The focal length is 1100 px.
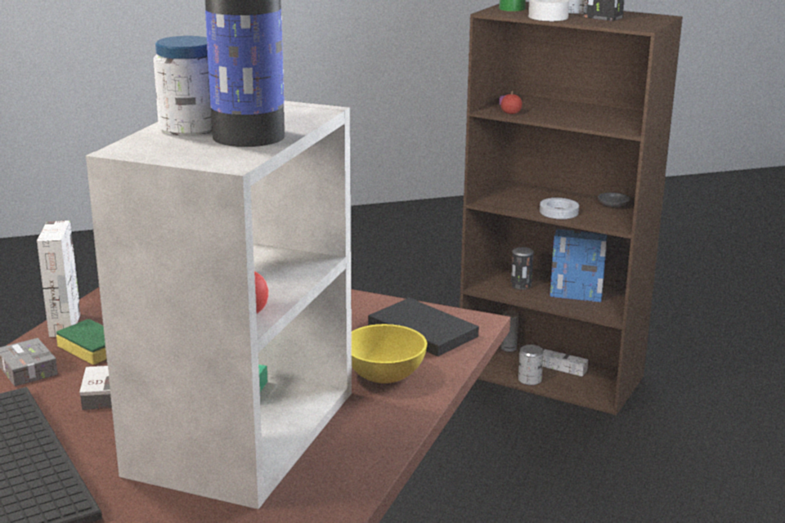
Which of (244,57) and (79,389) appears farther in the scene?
(79,389)

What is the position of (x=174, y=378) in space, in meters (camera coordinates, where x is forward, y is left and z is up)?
(1.348, 0.266, -0.143)

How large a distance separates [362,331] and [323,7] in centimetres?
318.0

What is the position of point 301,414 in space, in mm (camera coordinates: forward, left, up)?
(1556, 128, -216)

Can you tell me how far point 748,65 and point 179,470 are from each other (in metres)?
4.612

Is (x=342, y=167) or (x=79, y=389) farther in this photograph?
(x=79, y=389)

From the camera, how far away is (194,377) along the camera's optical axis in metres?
1.336

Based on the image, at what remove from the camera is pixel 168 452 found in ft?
4.577

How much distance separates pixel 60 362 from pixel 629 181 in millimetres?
2099

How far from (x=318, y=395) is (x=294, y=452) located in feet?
0.497

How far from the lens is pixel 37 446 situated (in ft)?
4.843

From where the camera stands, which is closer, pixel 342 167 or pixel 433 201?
pixel 342 167

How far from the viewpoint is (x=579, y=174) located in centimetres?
344.3

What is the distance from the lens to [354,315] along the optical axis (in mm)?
1897

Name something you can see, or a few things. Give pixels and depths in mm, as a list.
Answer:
- box (58, 275): 1771 mm

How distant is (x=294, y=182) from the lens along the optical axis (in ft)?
5.019

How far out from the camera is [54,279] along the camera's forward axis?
177.3 cm

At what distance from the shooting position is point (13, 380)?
1.654 m
